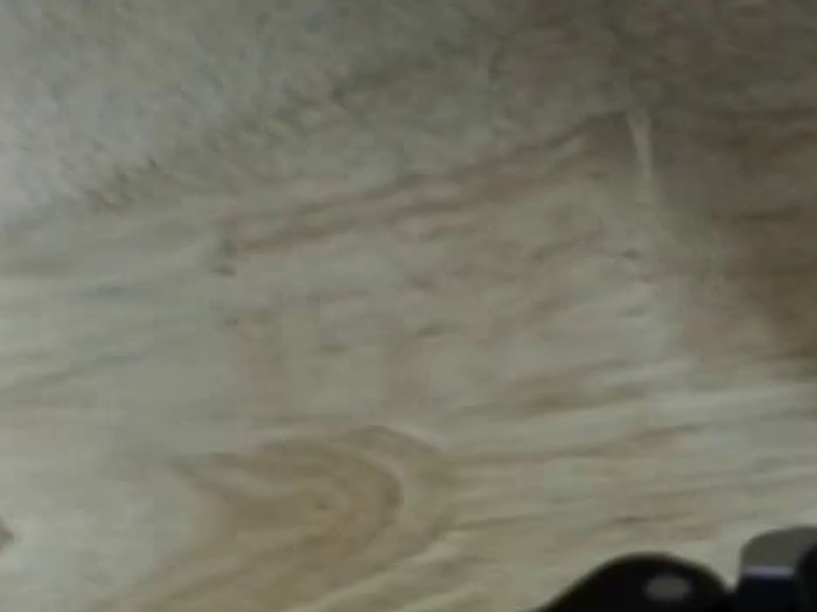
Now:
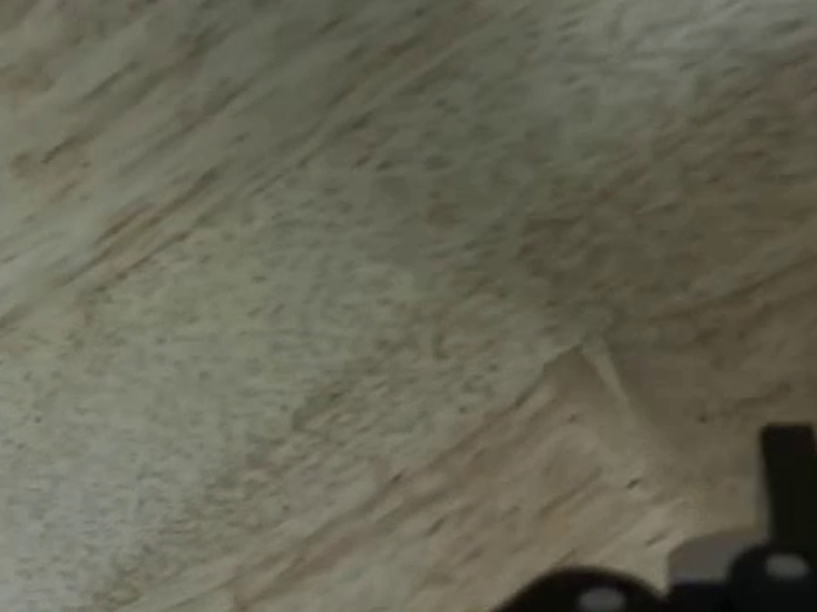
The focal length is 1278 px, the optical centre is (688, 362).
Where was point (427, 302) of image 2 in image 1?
[499, 20]
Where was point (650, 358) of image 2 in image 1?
[684, 144]
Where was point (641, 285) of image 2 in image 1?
[700, 74]
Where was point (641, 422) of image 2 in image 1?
[655, 200]
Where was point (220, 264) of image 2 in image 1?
out of view
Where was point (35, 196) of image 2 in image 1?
out of view
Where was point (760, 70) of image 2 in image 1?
out of view
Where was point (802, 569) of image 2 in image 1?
on the gripper
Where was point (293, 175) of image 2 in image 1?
out of view
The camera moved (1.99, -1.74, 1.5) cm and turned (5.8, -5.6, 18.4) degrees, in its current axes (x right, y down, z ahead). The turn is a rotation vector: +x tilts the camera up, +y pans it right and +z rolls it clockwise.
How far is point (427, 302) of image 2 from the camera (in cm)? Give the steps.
Same point in image 1: (499, 20)
Lens distortion: small
With the camera's turn undone = (499, 20) rotated by (-5.8, 5.6, -18.4) degrees = (551, 211)
Disparity in x = 551 - 427 = 124 px
Pixels from centre = 551 - 688 = -137 px
Depth = (focal length * move right - pixels from centre * move ahead) / disparity = (1278 * 1.99 - (-137) * 1.5) / 124 = (2543.22 - (-205.5)) / 124 = 2748.72 / 124 = 22.2 cm
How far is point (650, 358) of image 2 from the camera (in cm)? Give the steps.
Same point in image 1: (684, 144)
Lens distortion: small
With the camera's turn undone = (684, 144) rotated by (-5.8, 5.6, -18.4) degrees = (759, 265)
Disparity in x = 759 - 650 = 109 px
Pixels from centre = 759 - 688 = 71 px
Depth = (focal length * move right - pixels from centre * move ahead) / disparity = (1278 * 1.99 - 71 * 1.5) / 109 = (2543.22 - 106.5) / 109 = 2436.72 / 109 = 22.4 cm
